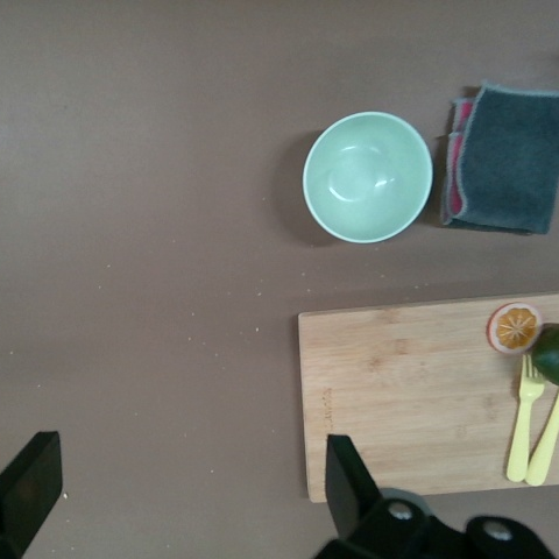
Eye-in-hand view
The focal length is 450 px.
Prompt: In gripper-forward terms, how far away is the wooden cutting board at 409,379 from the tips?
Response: approximately 32.9 centimetres

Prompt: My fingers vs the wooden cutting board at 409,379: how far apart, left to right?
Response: 21.7 centimetres right

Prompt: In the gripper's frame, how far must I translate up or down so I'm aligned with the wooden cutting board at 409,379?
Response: 8.8 centimetres down

